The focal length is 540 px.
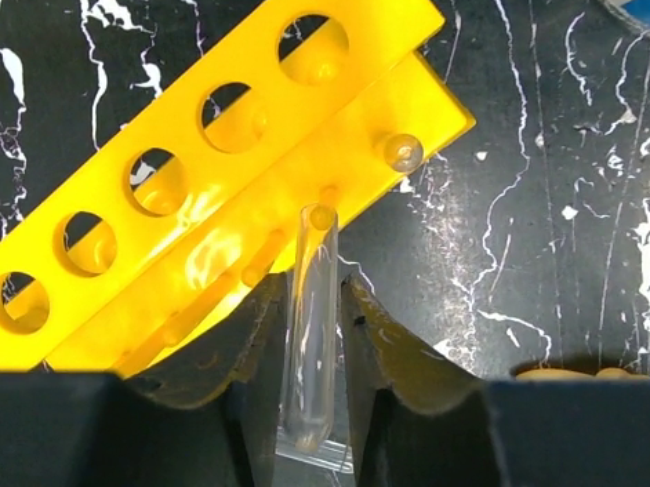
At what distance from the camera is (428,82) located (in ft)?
0.747

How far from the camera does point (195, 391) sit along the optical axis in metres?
0.073

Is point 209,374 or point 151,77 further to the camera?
point 151,77

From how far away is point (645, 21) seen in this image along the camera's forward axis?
0.732ft

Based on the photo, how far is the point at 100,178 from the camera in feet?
0.550

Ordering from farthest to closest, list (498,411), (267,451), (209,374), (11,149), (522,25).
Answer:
(11,149), (522,25), (267,451), (209,374), (498,411)

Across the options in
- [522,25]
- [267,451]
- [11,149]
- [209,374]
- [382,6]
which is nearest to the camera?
[209,374]

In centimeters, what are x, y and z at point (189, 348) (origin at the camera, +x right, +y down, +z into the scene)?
(-2.4, 1.8, 9.4)

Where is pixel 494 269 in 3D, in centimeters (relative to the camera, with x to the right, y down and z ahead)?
(8.0, 1.2, 25.6)

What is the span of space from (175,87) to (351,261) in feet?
0.420

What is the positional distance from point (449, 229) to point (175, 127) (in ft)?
0.464

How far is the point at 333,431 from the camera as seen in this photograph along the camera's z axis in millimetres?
275

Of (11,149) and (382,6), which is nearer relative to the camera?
(382,6)

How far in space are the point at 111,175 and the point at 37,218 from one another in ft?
0.096

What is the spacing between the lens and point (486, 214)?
0.252 m

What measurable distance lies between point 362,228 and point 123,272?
0.119 meters

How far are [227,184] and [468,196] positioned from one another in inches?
5.09

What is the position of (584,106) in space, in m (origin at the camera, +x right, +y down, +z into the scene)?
(0.117, -0.062, 0.239)

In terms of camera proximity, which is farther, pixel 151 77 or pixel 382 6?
pixel 151 77

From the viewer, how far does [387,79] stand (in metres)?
0.229

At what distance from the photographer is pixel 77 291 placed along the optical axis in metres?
0.175

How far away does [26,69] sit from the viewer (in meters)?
0.254

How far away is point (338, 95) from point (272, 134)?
2.3 centimetres
